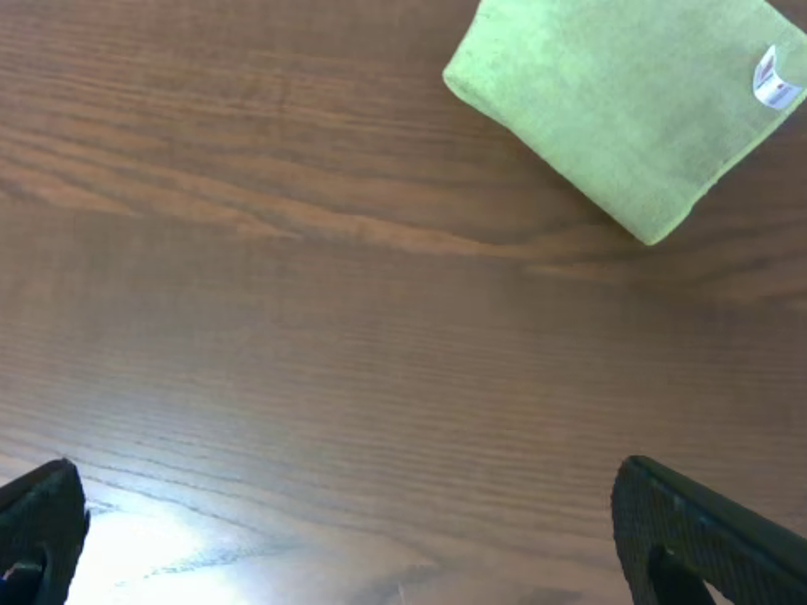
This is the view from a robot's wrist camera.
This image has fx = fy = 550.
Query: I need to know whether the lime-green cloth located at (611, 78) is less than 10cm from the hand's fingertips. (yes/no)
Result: No
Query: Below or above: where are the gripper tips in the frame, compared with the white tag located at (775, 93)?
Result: Below
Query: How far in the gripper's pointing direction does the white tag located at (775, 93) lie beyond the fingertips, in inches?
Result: Roughly 11.5in
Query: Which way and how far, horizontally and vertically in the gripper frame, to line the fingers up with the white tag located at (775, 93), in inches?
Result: 10.7in right, 1.9in up
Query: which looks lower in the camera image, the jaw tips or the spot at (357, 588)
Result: The spot at (357, 588)
